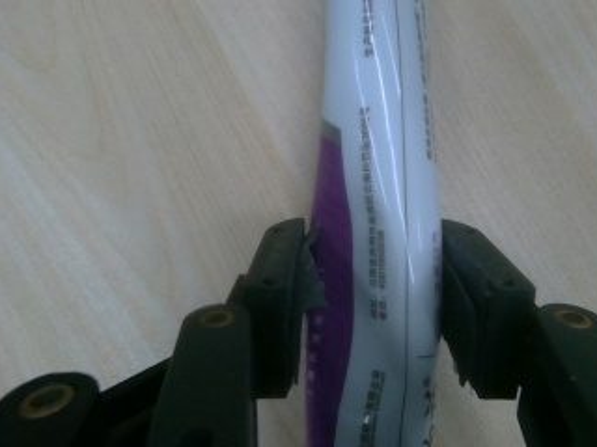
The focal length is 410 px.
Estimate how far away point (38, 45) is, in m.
0.12
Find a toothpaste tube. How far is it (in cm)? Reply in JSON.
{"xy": [374, 328], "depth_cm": 9.1}
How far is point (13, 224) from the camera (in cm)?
11.9
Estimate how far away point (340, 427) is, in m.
0.09
